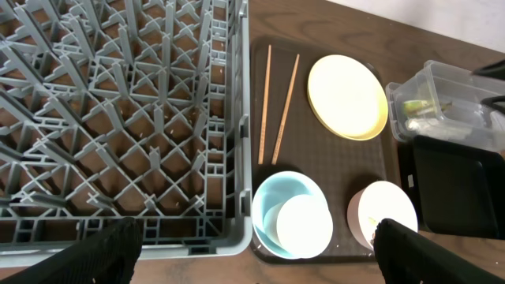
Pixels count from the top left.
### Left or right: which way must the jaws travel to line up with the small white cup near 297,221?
Right

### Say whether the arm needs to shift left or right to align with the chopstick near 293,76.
Right

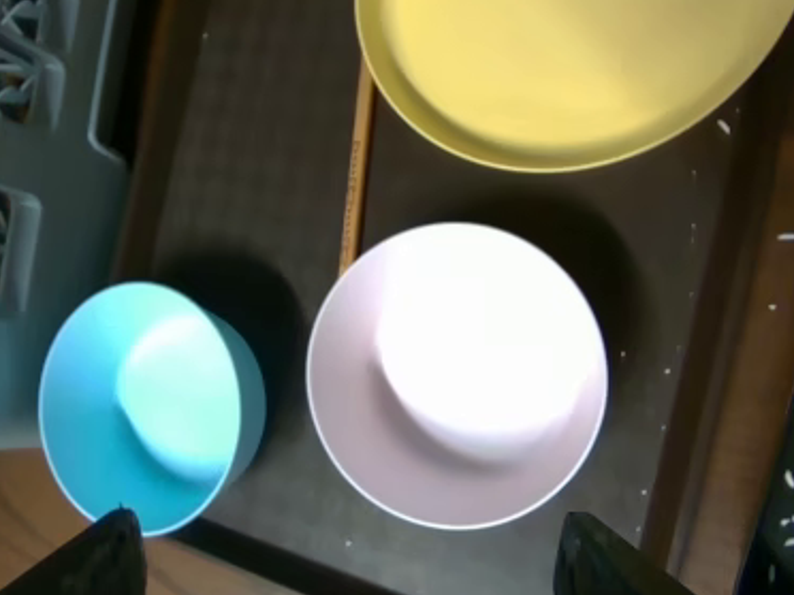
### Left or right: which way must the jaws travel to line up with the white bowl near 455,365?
Right

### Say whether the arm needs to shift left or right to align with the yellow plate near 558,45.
Right

